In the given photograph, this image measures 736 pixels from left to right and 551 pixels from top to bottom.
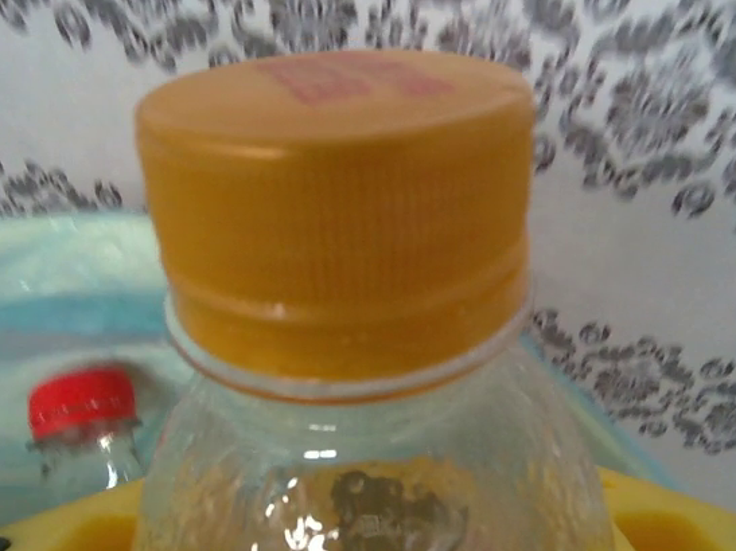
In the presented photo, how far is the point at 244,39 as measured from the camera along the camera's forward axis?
18.8 cm

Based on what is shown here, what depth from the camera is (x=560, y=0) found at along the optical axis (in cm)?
15.8

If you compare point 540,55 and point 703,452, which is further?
point 703,452

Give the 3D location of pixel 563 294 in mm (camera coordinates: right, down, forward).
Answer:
(86, 9, 232)

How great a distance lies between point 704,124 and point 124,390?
0.685 ft

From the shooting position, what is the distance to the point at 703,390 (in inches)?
9.86

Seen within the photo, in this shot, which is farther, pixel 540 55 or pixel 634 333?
pixel 634 333

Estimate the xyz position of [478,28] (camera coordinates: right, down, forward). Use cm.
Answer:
(3.5, -7.9, 16.8)

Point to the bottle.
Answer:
[342,222]

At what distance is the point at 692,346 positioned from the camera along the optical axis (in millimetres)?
234

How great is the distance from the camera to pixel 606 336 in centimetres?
24.1

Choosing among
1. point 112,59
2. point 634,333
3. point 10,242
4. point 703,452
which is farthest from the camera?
point 703,452

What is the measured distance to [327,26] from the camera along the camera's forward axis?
178mm

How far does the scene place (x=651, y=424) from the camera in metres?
0.275

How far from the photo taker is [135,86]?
210 mm

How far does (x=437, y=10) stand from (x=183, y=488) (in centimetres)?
15.4

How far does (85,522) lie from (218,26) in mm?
168

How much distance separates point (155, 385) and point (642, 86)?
0.189 m
